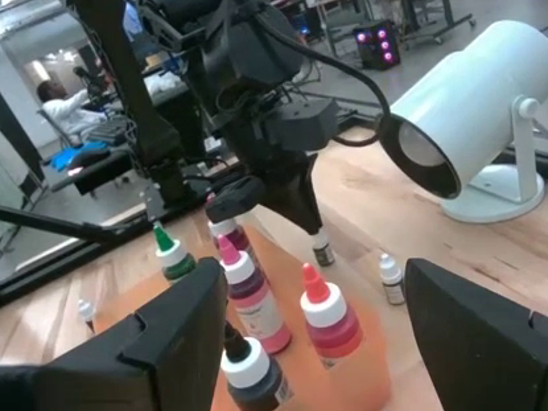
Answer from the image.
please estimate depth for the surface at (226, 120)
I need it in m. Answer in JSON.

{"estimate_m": 0.40}

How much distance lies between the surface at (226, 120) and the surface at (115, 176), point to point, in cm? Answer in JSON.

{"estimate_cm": 89}

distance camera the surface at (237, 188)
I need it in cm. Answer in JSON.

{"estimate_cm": 38}

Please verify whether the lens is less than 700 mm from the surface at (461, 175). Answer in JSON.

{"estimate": true}

